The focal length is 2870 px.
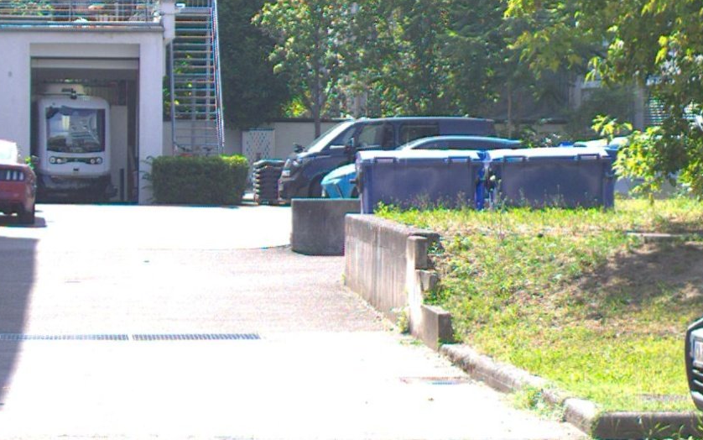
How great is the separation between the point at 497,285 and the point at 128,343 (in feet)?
9.37

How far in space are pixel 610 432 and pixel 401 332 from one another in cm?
809

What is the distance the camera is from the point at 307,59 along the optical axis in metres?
70.8

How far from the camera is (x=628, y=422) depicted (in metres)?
14.9

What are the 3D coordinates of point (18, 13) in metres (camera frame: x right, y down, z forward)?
(-8.74, -5.36, 75.11)

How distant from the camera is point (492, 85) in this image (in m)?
70.9

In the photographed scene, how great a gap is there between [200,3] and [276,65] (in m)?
11.0

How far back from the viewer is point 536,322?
21.0 metres

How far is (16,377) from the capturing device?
59.0 feet

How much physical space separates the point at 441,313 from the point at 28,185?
82.5 ft

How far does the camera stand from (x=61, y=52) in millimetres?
64944

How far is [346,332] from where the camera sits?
22863 mm

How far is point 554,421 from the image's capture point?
51.3ft

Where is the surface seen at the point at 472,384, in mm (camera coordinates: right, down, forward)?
(785, 1056, 18705)

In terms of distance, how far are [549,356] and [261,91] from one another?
187 feet

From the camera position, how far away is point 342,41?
235 feet

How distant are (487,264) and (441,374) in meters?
3.08

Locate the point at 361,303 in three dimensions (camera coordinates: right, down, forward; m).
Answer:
(0.09, 0.74, 25.58)
